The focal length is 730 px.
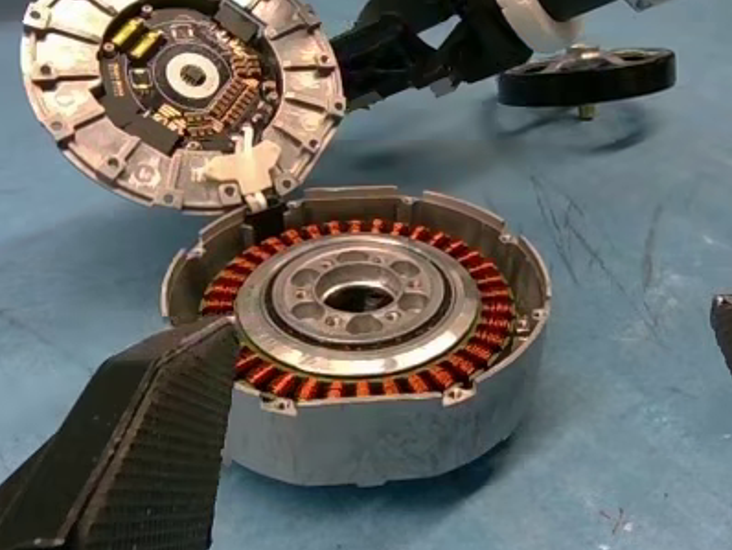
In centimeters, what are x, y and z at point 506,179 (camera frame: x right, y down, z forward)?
(5.8, -4.0, 29.8)

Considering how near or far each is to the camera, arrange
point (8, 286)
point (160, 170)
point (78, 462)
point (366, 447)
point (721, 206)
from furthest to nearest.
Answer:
point (721, 206), point (8, 286), point (160, 170), point (366, 447), point (78, 462)

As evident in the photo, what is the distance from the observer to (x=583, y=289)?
0.238 m

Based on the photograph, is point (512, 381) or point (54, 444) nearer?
point (54, 444)

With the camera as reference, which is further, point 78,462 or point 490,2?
point 490,2

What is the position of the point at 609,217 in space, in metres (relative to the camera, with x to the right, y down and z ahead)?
(0.094, -0.022, 0.274)

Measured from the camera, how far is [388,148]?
0.316 metres

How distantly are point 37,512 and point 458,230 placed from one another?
0.156 m

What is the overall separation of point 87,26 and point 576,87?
0.219 meters

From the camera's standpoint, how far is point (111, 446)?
0.072 meters

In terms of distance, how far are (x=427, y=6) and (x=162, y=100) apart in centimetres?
10.8

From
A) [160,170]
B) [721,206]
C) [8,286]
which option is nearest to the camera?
[160,170]

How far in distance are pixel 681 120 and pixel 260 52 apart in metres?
0.229

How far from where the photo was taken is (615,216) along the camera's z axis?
27.5 cm

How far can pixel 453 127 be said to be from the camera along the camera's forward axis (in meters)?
0.338

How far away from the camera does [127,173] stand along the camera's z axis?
0.196 metres

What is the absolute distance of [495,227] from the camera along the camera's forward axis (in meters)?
0.200

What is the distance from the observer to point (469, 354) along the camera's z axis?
0.172m

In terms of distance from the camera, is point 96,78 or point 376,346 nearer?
point 376,346

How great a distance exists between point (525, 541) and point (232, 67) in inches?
6.06

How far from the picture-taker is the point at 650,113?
0.361 m

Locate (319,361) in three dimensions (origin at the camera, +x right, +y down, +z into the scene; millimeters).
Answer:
(-10, 19, 167)
